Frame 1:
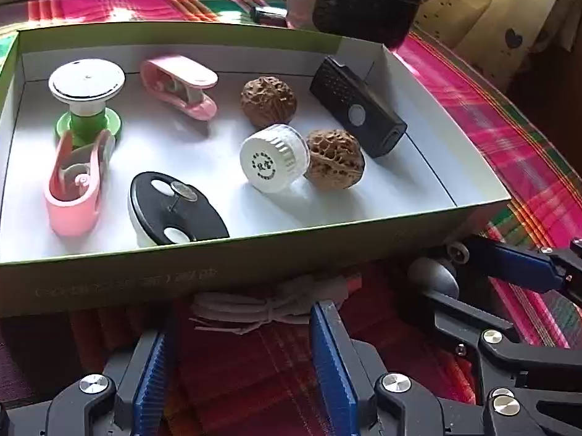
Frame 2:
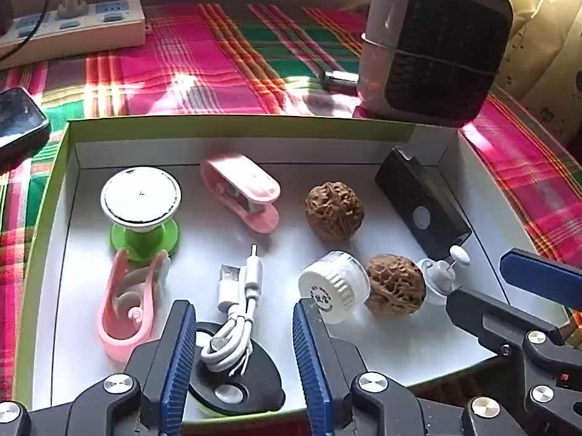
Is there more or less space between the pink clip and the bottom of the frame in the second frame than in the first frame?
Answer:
Less
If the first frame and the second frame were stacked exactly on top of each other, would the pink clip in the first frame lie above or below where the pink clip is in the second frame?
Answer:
Above
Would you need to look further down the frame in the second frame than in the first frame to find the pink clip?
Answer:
Yes
